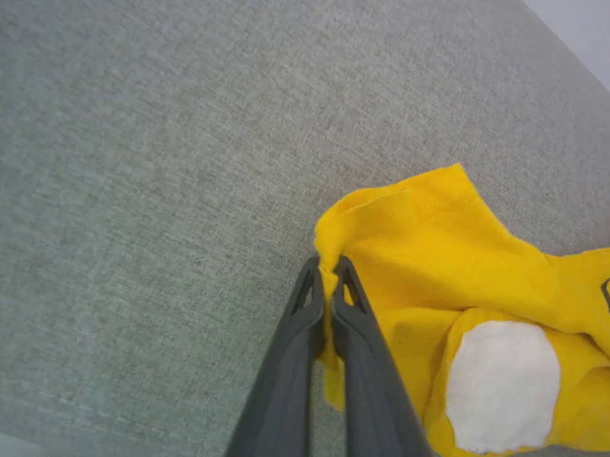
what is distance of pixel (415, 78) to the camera 158 mm.
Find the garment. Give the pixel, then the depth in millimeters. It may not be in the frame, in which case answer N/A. (476, 298), 127 mm
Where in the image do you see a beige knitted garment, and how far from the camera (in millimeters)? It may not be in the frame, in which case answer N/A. N/A
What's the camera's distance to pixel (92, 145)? 113 mm.
